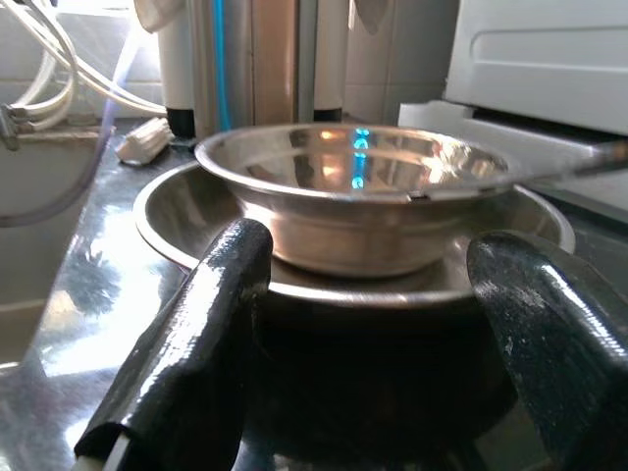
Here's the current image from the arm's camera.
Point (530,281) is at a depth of 0.074 meters.
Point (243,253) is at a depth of 0.081 meters.
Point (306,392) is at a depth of 0.121 meters.
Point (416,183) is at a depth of 0.216 meters.
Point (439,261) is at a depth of 0.187 meters.
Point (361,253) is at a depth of 0.157 meters.
